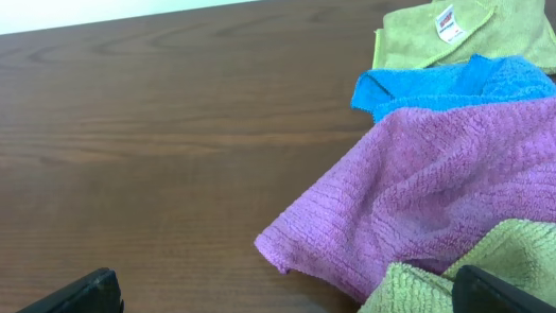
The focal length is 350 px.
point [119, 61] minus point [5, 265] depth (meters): 0.22
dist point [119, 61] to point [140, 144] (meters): 0.20
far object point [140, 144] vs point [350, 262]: point [140, 144]
